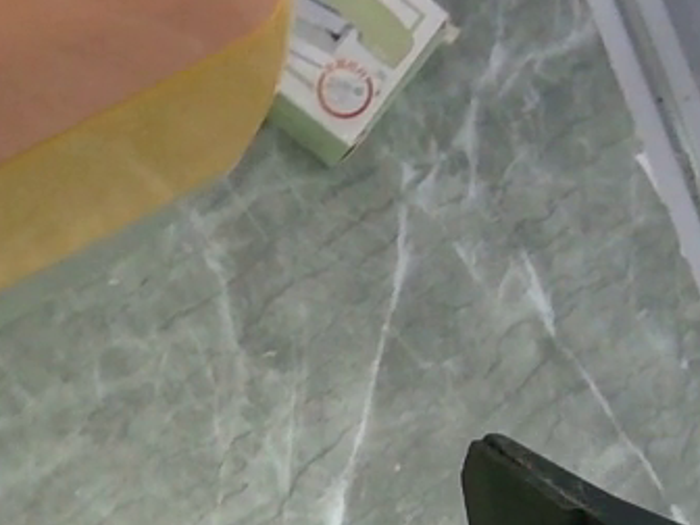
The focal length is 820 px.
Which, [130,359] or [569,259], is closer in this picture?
[130,359]

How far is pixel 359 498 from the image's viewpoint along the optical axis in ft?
0.936

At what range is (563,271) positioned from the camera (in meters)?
0.309

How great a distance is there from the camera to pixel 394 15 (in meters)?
0.267

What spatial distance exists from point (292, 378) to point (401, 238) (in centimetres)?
6.3

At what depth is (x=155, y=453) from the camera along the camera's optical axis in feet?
0.892

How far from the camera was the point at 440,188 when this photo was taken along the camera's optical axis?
0.991 ft

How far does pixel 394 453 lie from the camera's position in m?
0.289

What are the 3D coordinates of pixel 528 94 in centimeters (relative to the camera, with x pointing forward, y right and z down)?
(31.2, 6.3, -6.0)

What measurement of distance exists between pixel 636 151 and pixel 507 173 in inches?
1.99

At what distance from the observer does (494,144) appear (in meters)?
0.308

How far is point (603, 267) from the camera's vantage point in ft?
1.024

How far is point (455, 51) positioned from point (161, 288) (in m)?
0.135

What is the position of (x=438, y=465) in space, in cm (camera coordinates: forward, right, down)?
(29.2, 3.1, 7.3)

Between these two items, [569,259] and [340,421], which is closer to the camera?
[340,421]

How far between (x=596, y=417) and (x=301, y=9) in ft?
0.580

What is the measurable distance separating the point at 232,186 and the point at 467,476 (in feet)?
0.544

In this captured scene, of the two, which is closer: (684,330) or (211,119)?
(211,119)

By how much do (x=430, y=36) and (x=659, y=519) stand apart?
7.79 inches

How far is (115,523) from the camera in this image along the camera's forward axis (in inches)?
10.50

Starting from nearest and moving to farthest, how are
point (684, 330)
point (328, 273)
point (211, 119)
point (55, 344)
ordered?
1. point (211, 119)
2. point (55, 344)
3. point (328, 273)
4. point (684, 330)

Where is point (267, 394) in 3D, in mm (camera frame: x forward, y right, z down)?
(282, -29, 46)

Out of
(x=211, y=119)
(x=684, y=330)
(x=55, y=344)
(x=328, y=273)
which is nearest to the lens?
(x=211, y=119)
